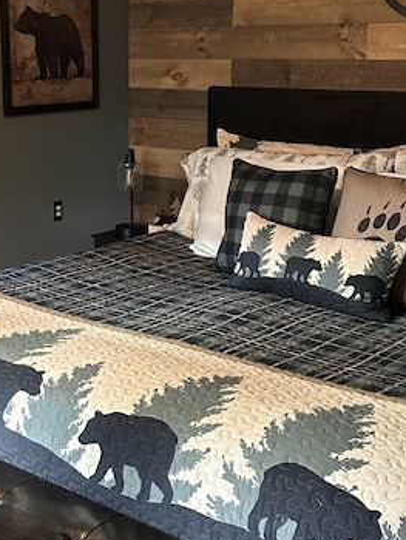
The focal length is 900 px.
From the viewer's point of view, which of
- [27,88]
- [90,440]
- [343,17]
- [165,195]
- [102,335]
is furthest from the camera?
[27,88]

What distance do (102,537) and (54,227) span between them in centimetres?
389

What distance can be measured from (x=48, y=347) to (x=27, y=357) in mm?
61

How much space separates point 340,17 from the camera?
3650mm

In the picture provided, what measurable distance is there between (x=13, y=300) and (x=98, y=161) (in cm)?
325

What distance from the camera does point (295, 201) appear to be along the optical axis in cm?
287

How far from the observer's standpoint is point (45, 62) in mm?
5176

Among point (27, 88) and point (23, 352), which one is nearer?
point (23, 352)

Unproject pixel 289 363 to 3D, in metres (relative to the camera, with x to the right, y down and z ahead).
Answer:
(0.20, 0.22, 2.17)

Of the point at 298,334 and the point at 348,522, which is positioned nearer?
the point at 348,522

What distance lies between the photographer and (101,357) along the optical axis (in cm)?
213

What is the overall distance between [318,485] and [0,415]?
0.79m

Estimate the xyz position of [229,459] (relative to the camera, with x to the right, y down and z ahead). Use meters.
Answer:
(0.05, 0.36, 1.78)

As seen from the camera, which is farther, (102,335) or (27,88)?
(27,88)

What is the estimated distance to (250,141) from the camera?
362cm

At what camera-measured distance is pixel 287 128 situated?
381cm

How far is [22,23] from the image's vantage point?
498 cm

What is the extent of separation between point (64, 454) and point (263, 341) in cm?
61

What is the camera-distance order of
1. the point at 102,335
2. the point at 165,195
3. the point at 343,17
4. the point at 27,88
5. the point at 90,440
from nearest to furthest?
the point at 90,440 → the point at 102,335 → the point at 343,17 → the point at 165,195 → the point at 27,88

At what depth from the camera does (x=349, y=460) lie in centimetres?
171

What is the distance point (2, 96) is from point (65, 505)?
11.6 ft

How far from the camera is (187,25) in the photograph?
161 inches

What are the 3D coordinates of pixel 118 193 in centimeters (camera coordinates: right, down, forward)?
(-57, -51, 594)
